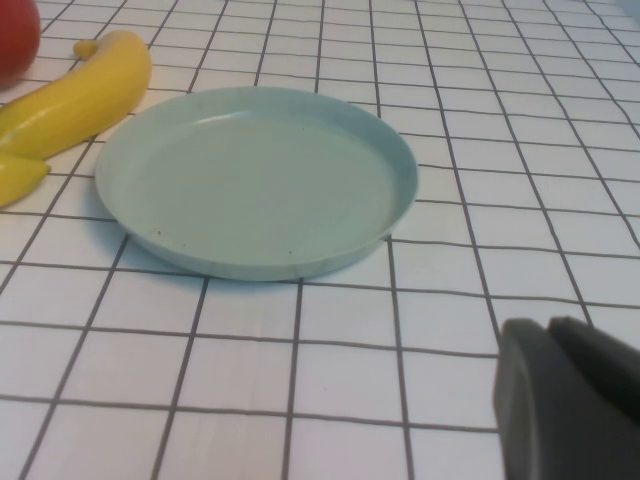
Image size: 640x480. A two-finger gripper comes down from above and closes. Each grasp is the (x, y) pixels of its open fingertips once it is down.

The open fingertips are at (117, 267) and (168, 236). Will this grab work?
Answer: Yes

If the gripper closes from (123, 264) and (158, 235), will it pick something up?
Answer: Yes

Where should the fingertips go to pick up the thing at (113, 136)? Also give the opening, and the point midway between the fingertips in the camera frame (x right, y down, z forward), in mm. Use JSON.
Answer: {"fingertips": [[90, 242], [149, 206]], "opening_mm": 41, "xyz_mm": [-109, -16, 339]}

